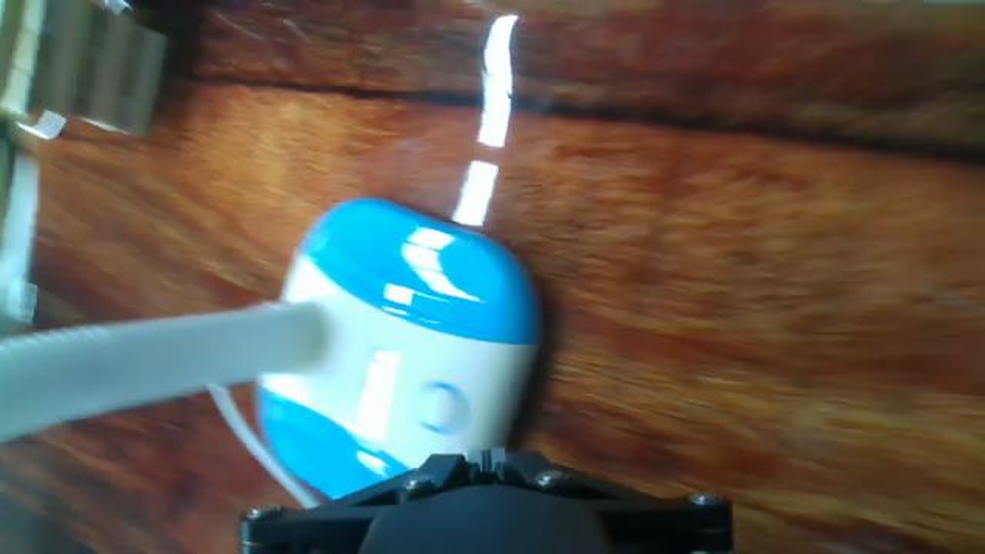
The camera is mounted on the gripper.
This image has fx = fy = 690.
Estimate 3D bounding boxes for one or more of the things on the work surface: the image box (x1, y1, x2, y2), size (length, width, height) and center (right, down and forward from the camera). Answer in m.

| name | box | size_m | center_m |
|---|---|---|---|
| blue and white lamp | [259, 199, 540, 497] | [0.167, 0.154, 0.036] | [-0.055, 0.048, 0.389] |

